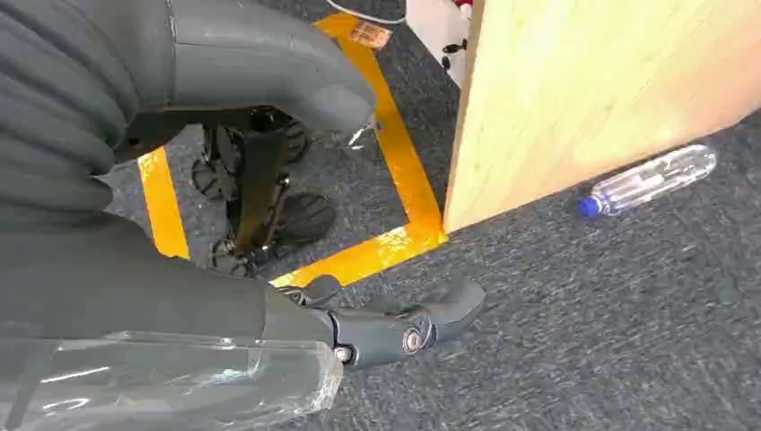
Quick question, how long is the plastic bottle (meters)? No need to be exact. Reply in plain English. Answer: I'd guess 0.27 metres.
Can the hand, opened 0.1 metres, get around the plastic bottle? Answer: yes
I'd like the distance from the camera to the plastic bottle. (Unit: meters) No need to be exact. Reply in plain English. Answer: The plastic bottle sits about 0.68 metres away.
